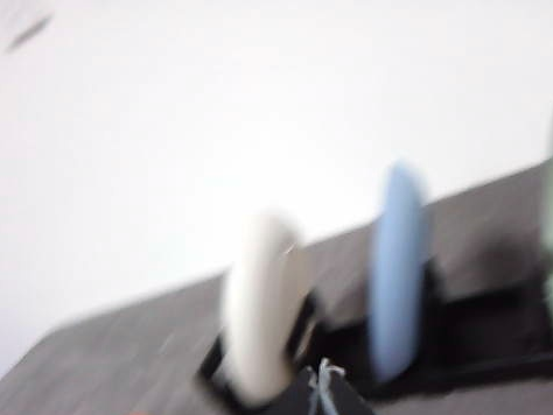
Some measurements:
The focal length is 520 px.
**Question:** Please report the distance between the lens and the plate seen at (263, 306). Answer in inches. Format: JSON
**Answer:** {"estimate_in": 17.6}

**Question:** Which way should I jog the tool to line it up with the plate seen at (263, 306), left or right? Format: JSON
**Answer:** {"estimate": "left"}

